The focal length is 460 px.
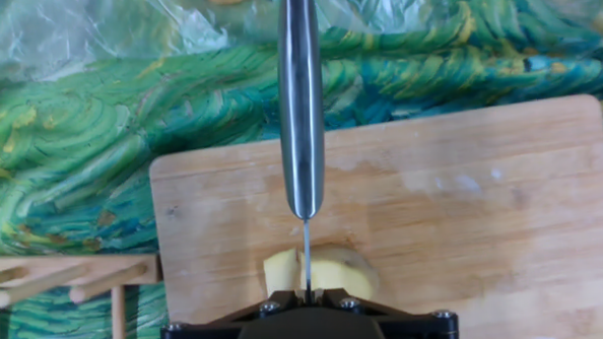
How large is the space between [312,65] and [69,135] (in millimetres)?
263

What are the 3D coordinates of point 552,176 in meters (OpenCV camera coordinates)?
(0.188, 0.005, 0.303)

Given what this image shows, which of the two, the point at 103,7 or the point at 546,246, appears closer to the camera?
the point at 546,246

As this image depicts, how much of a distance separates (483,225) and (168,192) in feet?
0.775

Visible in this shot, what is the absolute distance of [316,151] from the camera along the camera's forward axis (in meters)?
0.141

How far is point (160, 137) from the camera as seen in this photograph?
0.312 m

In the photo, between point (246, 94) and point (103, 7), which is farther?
point (103, 7)

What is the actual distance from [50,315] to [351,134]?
266 mm

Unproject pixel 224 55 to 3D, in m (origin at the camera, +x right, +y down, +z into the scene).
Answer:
(-0.058, -0.088, 0.321)

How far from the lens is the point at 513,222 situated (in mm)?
303

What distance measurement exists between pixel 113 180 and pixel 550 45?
0.350 m

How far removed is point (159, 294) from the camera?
322 mm

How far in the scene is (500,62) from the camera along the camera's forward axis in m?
0.301

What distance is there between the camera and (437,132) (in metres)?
0.307

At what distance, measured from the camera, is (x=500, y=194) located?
0.304m

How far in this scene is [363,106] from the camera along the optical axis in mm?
317

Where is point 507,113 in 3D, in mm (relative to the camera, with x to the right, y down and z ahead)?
(155, -43, 305)

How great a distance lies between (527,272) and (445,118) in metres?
0.130

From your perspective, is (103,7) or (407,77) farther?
(103,7)

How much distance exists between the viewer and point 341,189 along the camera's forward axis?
30.8cm

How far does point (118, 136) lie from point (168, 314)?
0.141 m
